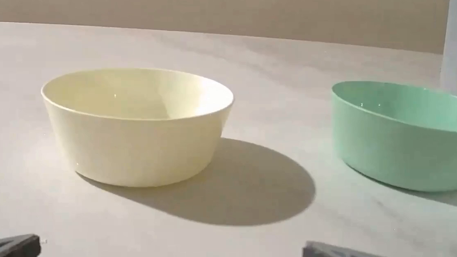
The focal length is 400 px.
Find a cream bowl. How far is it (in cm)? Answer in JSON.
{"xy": [137, 123], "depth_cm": 19.7}
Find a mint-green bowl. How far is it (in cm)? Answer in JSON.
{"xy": [414, 140], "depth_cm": 22.0}
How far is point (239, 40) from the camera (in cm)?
81.4
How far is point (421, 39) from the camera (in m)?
1.161
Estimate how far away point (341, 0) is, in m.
1.133
